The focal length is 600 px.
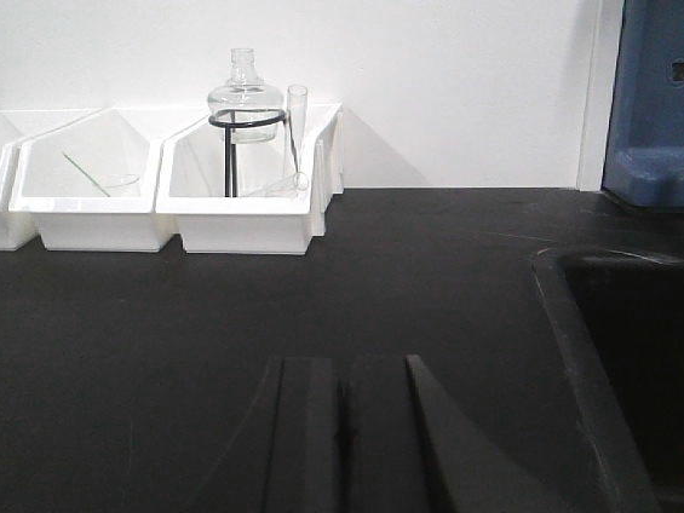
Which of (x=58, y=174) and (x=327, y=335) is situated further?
(x=58, y=174)

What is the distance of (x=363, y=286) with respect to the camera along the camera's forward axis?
0.549 metres

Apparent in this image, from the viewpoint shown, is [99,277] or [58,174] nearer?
[99,277]

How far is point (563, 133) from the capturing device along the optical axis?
72.9 centimetres

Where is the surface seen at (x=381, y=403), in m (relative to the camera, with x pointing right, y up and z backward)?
(0.007, -0.024, -0.099)

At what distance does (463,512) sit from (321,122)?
61.6 centimetres

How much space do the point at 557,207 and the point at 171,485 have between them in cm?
52.6

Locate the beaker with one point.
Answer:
[281,188]

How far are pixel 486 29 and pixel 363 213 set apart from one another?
0.257 m

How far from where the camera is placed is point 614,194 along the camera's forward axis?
2.294ft

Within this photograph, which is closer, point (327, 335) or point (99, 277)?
point (327, 335)

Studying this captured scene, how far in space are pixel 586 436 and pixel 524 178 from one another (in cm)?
45.5

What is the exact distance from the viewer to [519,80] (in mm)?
711

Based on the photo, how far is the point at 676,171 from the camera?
2.076 ft

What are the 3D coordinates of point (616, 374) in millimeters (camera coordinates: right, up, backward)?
(273, -118, -601)

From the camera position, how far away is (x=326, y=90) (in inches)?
29.62

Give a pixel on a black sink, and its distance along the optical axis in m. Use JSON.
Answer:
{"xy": [634, 372], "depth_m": 0.598}

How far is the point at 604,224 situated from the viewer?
0.641 meters

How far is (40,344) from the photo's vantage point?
491 millimetres
